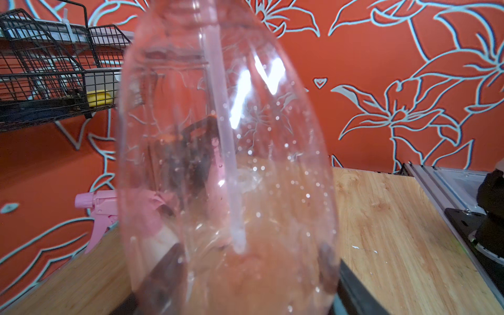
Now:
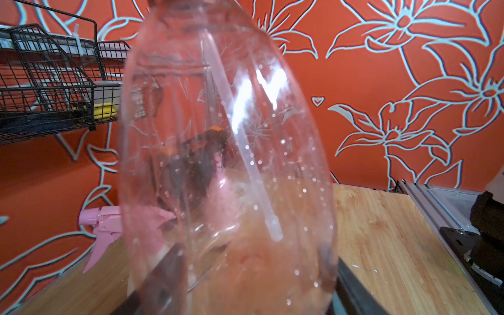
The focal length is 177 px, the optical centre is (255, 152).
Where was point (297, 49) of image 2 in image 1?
[297, 27]
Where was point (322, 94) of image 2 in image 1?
[325, 75]
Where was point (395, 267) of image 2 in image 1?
[396, 248]
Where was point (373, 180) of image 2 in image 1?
[378, 164]
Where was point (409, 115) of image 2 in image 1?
[417, 94]
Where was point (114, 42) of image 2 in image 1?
[105, 26]
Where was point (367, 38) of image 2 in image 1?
[373, 10]
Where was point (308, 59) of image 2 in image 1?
[309, 38]
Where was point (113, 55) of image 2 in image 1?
[105, 41]
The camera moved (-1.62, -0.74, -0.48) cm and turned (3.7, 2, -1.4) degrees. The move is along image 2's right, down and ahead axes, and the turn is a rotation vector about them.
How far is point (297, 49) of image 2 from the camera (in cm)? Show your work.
Same point in image 1: (297, 27)
Lens distortion: small, but non-square pixels can throw off triangulation
Estimated depth: about 59.4 cm
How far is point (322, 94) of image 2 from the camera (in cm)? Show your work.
Same point in image 1: (325, 75)
Lens distortion: small
Corrected for the turn = (325, 75) rotated by (-3.7, -2, 1.4) degrees = (318, 91)
Disparity in x = 318 - 322 = -4 px, too small to triangulate
Estimated depth: about 61.3 cm
